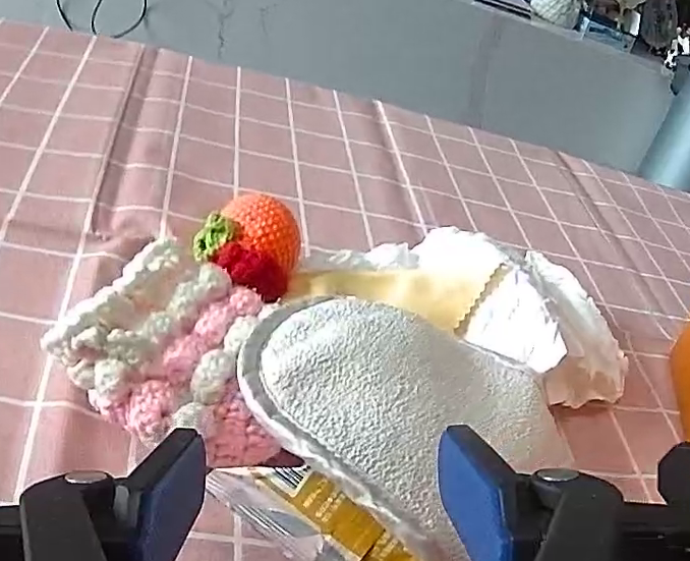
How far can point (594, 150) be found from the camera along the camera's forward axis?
1752 millimetres

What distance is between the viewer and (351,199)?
0.465m

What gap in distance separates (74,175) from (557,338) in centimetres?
26.3

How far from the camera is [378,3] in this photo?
1.511 metres

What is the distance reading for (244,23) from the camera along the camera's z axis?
1512mm

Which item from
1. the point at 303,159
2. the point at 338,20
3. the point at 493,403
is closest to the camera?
the point at 493,403

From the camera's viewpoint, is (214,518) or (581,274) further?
(581,274)

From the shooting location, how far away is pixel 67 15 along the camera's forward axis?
1.455 meters

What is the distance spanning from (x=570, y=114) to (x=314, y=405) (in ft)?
5.262

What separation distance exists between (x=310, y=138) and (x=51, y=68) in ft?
0.625

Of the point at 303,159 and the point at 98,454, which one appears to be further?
the point at 303,159

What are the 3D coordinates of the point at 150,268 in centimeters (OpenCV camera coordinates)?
(-7.7, -0.5, 29.3)

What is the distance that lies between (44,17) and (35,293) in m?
1.362

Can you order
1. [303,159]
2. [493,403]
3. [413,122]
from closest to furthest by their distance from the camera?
1. [493,403]
2. [303,159]
3. [413,122]

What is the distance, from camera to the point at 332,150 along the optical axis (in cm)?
50.9

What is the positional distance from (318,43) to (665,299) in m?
1.211

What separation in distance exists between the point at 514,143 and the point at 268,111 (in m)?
0.219

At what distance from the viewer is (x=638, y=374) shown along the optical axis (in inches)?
16.16

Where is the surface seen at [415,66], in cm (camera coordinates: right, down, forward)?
(15.5, -46.2, 160.0)

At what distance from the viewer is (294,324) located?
28.0 cm

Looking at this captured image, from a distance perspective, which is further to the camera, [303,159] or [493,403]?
[303,159]

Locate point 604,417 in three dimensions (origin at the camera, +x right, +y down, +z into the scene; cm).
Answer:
(13.2, 7.0, 36.7)

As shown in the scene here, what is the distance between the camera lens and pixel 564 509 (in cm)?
9.4
